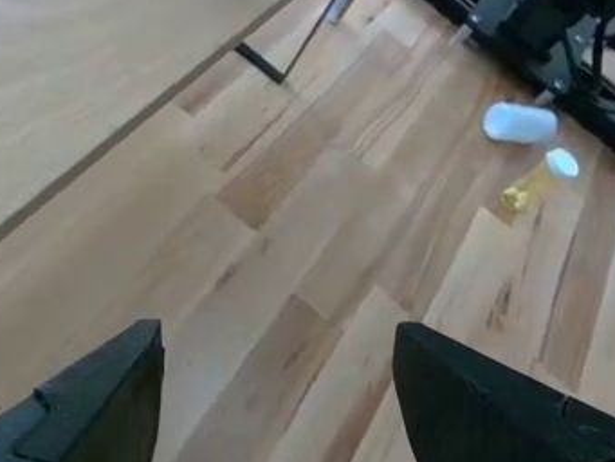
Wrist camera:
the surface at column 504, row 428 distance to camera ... 76 mm
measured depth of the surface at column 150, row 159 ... 397 mm
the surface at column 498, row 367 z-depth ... 90 mm
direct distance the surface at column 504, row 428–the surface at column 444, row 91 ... 544 mm
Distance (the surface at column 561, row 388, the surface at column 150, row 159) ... 351 mm
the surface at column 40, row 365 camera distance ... 301 mm
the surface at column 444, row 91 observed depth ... 585 mm
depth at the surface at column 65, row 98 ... 214 mm
